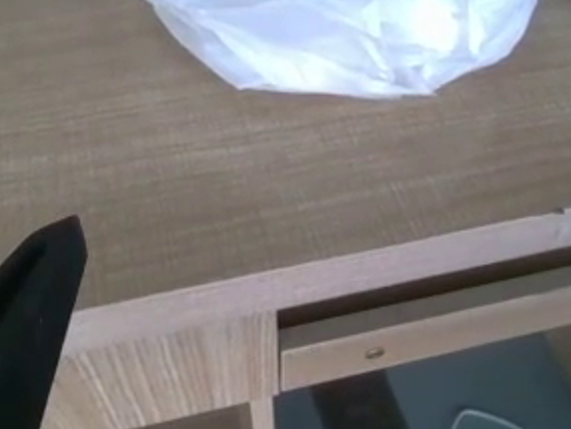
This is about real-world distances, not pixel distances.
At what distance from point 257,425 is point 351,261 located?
23.7 centimetres

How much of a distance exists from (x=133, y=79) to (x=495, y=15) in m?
0.17

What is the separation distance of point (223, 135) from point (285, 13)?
0.06 metres

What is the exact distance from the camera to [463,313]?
0.35m

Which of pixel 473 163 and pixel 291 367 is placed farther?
pixel 291 367

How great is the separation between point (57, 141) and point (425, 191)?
0.17 metres

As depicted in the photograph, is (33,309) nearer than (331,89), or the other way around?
(33,309)

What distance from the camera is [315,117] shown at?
318 mm

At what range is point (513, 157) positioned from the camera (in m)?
0.30

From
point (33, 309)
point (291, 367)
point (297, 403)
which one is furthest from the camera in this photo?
point (297, 403)

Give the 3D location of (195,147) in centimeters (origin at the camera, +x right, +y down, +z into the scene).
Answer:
(-4.2, -3.0, 30.3)

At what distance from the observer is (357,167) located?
29.7 centimetres

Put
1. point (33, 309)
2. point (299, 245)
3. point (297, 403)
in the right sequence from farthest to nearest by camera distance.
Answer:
point (297, 403) → point (299, 245) → point (33, 309)

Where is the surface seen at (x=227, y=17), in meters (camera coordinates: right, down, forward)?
(-0.025, -0.084, 0.287)

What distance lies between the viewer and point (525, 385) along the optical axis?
3.315ft

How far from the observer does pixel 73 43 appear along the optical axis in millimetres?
351

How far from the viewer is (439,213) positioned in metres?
0.28

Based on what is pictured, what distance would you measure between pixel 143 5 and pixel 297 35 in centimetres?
13.3

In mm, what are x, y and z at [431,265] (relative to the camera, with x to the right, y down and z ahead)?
(62, 22, 280)

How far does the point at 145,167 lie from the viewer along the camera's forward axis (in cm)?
29.4

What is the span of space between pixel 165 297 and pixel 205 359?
0.293 ft

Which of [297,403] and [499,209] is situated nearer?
[499,209]

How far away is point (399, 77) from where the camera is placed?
28.8cm
